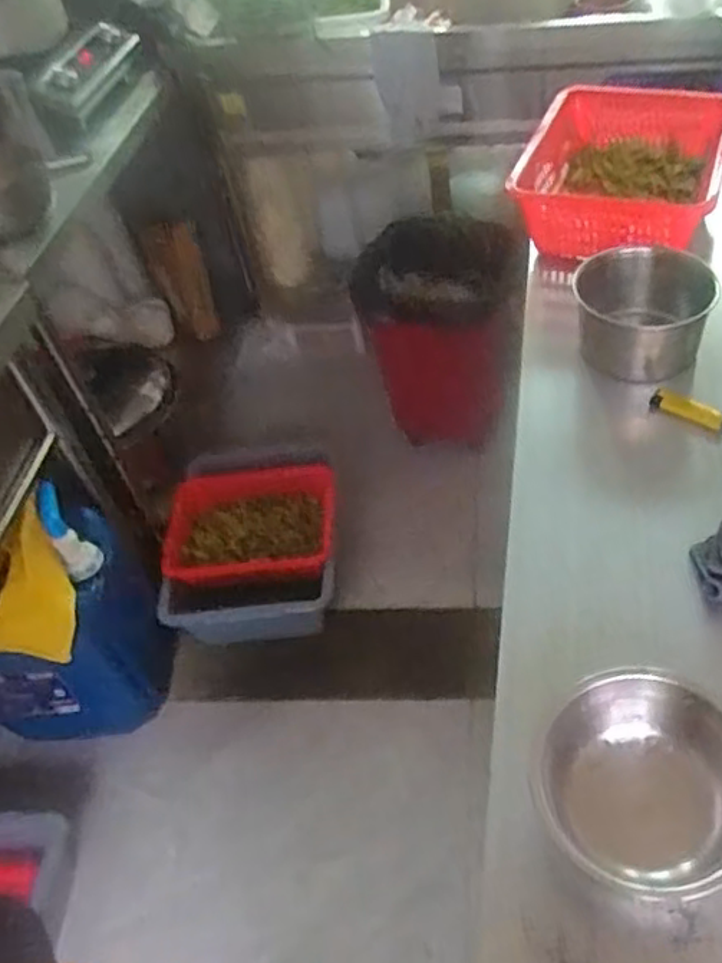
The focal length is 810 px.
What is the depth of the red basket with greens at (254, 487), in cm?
162.7
